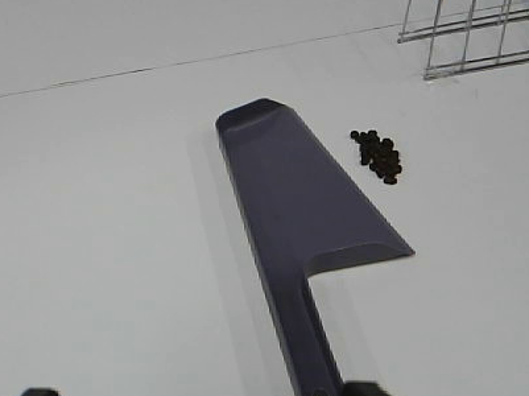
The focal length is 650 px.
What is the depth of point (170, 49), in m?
0.704
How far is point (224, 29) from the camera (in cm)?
72.2
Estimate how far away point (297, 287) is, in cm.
46.9
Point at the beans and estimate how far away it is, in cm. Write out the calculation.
Pixel: (379, 153)
Opposite edges: (360, 162), (394, 149)
Size in the image = √((394 − 360)² + (162 − 149)²) = 36 px
Physical size ≈ 3.2 cm
Distance = focal length × physical size / size in the image = 650 × 3.2 / 36 = 57.8 cm
